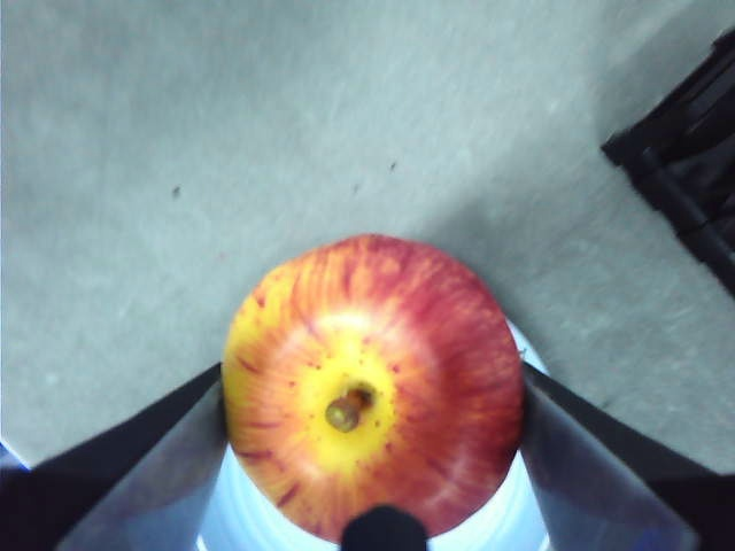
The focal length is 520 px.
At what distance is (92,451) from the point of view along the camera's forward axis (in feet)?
0.277

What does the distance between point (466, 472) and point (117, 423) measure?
23.8cm

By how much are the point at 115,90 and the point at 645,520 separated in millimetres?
306

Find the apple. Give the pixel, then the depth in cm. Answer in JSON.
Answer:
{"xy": [373, 385], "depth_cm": 10.4}

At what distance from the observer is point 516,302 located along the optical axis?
1.014 ft

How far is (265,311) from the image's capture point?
111 millimetres

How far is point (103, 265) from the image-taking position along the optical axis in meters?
0.280

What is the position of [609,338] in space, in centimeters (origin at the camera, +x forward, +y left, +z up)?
(31.6, -14.1, -3.9)

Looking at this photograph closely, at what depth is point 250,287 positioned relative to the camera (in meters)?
0.290

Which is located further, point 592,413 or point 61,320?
point 61,320

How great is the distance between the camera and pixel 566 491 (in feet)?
0.334

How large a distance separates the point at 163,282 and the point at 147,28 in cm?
14.0

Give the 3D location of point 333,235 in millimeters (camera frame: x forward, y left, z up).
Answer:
(296, 25, 22)

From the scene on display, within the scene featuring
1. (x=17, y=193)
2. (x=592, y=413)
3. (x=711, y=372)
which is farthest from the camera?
(x=711, y=372)

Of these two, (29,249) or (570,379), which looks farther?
(570,379)

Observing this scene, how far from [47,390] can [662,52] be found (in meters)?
0.408

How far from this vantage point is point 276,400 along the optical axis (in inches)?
4.18

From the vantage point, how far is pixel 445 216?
305 mm
